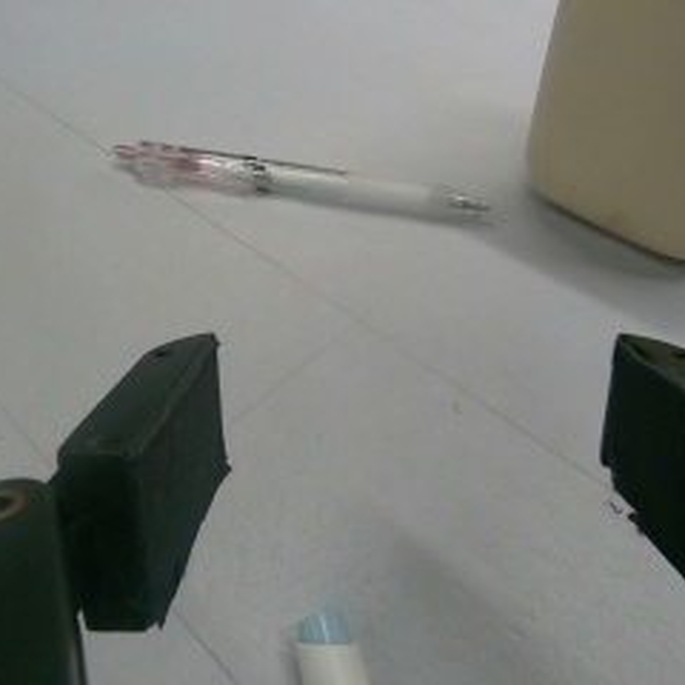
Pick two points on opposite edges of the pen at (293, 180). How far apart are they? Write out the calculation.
True size: about 15.0 cm
Endpoints: (114, 159), (486, 203)
Size in the image = sqrt((486 - 114)^2 + (203 - 159)^2) = 375 px
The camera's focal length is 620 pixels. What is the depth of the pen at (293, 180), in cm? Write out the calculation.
Distance = focal length * true size / size in the image = 620 * 15.0 / 375 = 24.8 cm
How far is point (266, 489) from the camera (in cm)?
15.6
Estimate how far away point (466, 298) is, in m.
0.201
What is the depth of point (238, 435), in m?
0.166
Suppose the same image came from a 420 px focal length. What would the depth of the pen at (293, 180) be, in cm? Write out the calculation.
Distance = focal length * true size / size in the image = 420 * 15.0 / 375 = 16.8 cm
